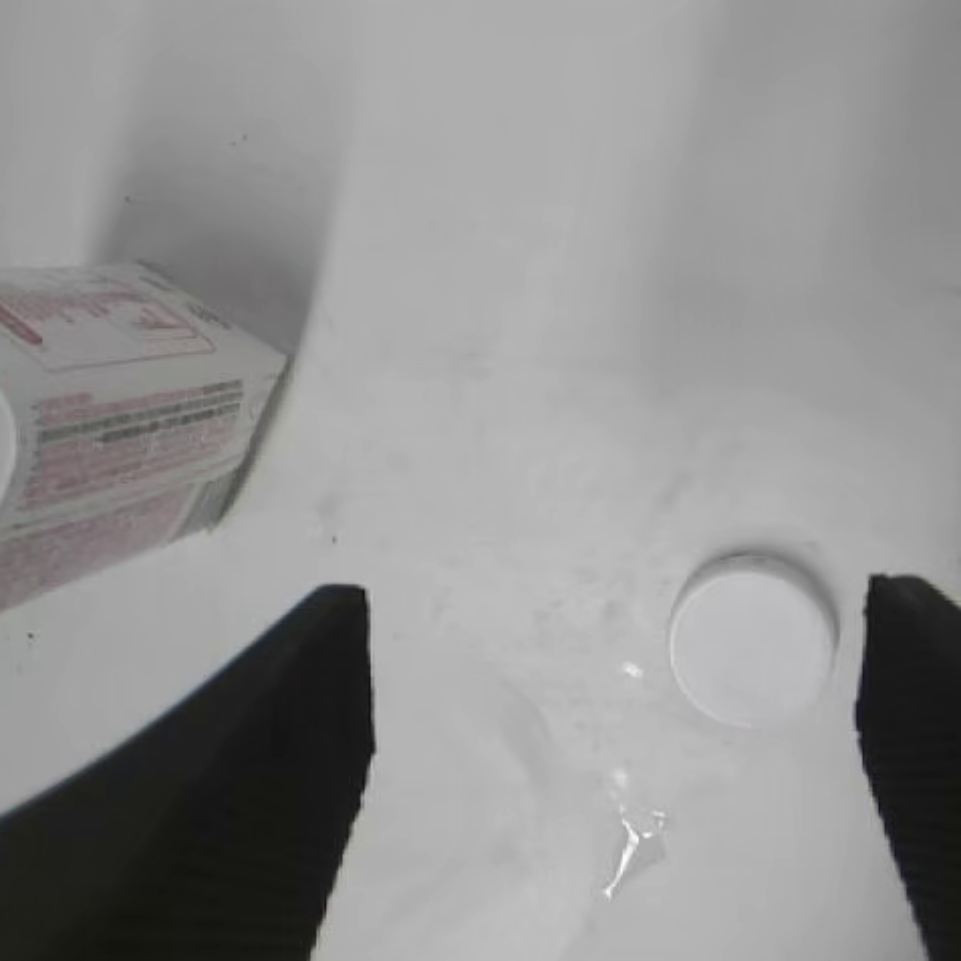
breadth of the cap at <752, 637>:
4.0 centimetres
